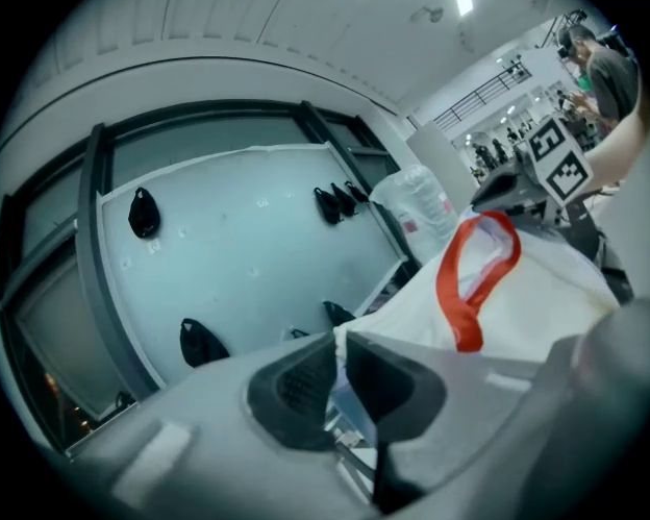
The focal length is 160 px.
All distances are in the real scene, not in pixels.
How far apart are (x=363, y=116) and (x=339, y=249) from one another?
2042 mm

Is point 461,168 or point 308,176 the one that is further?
point 461,168

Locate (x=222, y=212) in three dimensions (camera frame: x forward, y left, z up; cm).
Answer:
(66.2, 49.0, 22.2)

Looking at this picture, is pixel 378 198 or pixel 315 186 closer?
pixel 378 198

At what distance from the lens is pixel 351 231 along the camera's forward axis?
1.047m

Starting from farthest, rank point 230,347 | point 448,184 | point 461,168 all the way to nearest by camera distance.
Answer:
point 448,184 > point 461,168 > point 230,347

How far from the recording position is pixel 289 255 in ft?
2.554

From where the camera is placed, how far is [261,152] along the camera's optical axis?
2.799ft

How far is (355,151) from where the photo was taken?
124.0cm

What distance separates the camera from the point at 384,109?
177.6 cm

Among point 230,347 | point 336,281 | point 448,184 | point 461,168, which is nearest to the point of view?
point 230,347

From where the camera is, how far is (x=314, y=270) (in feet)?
2.713

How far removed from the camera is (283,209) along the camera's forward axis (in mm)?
831

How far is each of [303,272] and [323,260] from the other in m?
0.142

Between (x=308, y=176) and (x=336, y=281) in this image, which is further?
(x=308, y=176)

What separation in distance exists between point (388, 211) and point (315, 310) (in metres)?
0.941

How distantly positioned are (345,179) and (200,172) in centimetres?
100.6

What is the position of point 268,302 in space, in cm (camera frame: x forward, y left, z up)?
(67.0, 25.1, -18.9)

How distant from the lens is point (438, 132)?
1.179 meters

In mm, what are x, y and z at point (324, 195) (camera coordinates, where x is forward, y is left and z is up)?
(950, 6, 410)

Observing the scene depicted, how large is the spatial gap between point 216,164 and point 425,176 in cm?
104.5

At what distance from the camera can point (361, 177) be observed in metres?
1.156

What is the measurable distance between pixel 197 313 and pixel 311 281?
0.530m
